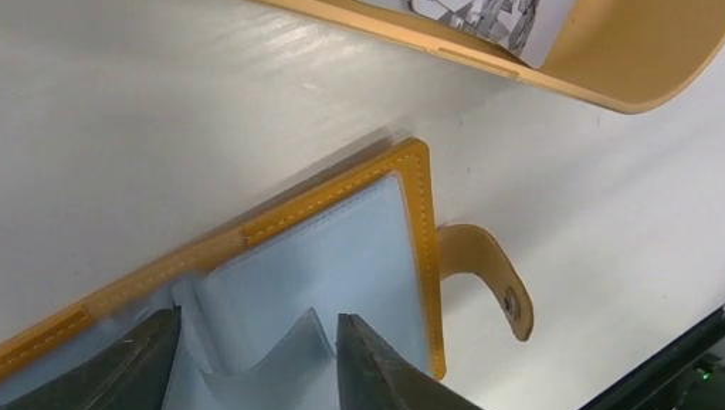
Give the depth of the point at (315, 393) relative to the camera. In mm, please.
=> roughly 183 millimeters
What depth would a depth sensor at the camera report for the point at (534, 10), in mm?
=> roughly 181 millimeters
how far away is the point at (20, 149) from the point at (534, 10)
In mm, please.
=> roughly 138 millimeters
